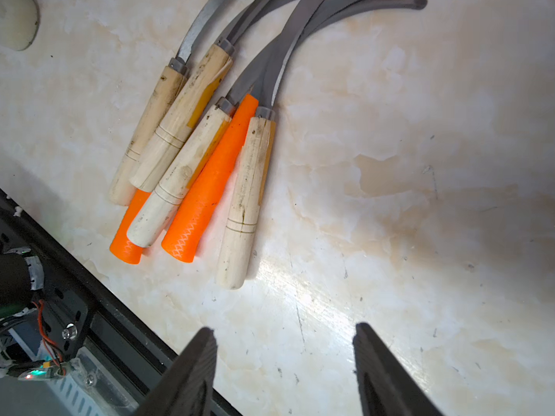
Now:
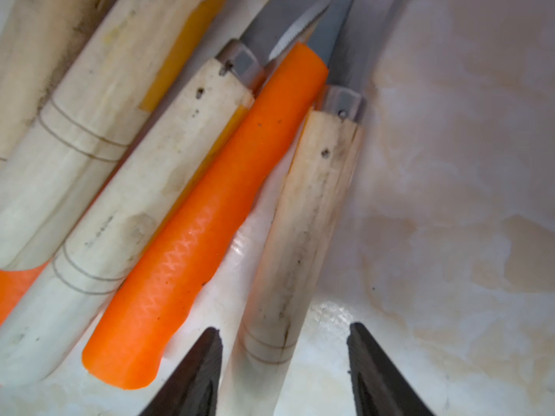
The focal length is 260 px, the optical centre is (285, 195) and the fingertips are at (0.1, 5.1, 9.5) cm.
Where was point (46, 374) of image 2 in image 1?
[148, 242]
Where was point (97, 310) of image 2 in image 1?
[170, 212]
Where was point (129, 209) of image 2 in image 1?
[182, 164]
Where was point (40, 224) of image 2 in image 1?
[152, 169]
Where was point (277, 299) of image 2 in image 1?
[238, 197]
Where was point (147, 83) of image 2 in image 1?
[189, 116]
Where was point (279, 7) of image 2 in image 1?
[239, 81]
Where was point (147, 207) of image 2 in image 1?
[188, 163]
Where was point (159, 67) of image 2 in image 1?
[193, 109]
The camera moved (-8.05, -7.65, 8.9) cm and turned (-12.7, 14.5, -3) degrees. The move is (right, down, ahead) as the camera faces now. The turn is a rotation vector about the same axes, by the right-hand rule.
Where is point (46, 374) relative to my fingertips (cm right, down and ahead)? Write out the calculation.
In image 1: (148, 242)
Lens distortion: small
Corrected for the turn = (148, 242) rotated by (12.7, -14.5, 3) degrees = (50, 177)
Parallax in y = 177 - 374 = -197 px
Pixels from centre = 177 - 195 = -18 px
Depth = (focal length * move down - pixels from centre * move ahead) / parallax = (260 * (-7.65) - (-18) * 8.9) / (-197) = (-1989 - (-160.2)) / (-197) = -1828.8 / (-197) = 9.3 cm
Right of the camera: about -8.6 cm
Down from the camera: about 6.0 cm
From the fingertips = (right, down, depth) - fingertips = (-8.6, 6.0, 9.3) - (0.1, 5.1, 9.5) = (-8.7, 0.9, -0.2) cm
Between the fingers? no
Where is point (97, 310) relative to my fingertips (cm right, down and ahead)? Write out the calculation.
In image 1: (170, 212)
Lens distortion: small
Corrected for the turn = (170, 212) rotated by (12.7, -14.5, 3) degrees = (77, 143)
Parallax in y = 143 - 310 = -167 px
Pixels from centre = 143 - 195 = -52 px
Depth = (focal length * move down - pixels from centre * move ahead) / parallax = (260 * (-7.65) - (-52) * 8.9) / (-167) = (-1989 - (-462.8)) / (-167) = -1526.2 / (-167) = 9.1 cm
Right of the camera: about -6.6 cm
Down from the camera: about 3.8 cm
From the fingertips = (right, down, depth) - fingertips = (-6.6, 3.8, 9.1) - (0.1, 5.1, 9.5) = (-6.7, -1.3, -0.4) cm
Between the fingers? no
